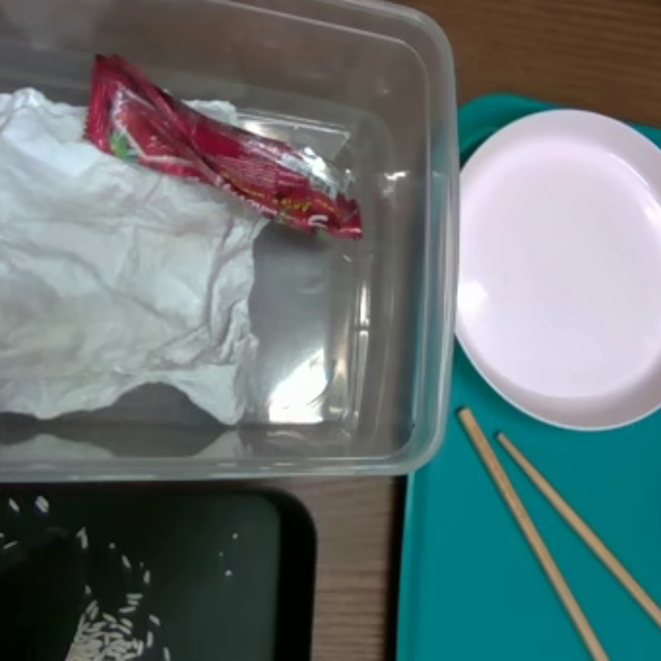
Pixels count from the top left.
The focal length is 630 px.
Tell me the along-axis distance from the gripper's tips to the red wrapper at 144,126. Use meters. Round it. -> 0.22 meters
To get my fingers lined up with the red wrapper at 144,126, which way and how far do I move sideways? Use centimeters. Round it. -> left by 11 centimeters
